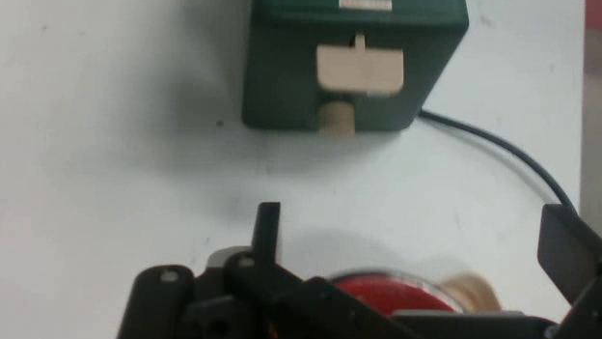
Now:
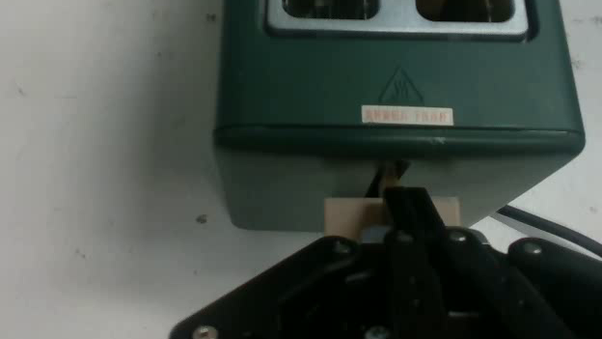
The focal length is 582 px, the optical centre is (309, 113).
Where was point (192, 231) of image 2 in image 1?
[213, 129]
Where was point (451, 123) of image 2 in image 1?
[391, 8]
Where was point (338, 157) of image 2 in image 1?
[324, 29]
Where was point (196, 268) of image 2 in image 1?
[216, 153]
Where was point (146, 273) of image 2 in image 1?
[180, 157]
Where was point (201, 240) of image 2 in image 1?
[219, 135]
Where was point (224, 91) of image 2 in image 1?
out of view
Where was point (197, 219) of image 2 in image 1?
[217, 123]
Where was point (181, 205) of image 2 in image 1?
[204, 112]
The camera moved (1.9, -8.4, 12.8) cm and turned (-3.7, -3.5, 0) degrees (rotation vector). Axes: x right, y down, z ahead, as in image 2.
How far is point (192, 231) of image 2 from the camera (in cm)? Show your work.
Match in image 1: (213, 129)
Lens distortion: small
Without the rotation = (213, 129) rotated by (3.7, 3.5, 0) degrees = (249, 91)
Disparity in y = 91 − 231 = -140 px
Pixels from centre = 91 − 113 = -22 px
Depth = (focal length × move down − pixels from centre × move ahead) ÷ disparity = (582 × (-8.4) − (-22) × 12.8) ÷ (-140) = (-4888.8 − (-281.6)) ÷ (-140) = -4607.2 ÷ (-140) = 32.9 cm
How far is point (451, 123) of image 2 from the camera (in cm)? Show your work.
Match in image 1: (391, 8)
Lens distortion: small
Without the rotation = (391, 8) rotated by (3.7, 3.5, 0) degrees = (429, -33)
Disparity in y = -33 − 123 = -156 px
Pixels from centre = -33 − 113 = -146 px
Depth = (focal length × move down − pixels from centre × move ahead) ÷ disparity = (582 × (-8.4) − (-146) × 12.8) ÷ (-156) = (-4888.8 − (-1868.8)) ÷ (-156) = -3020 ÷ (-156) = 19.4 cm
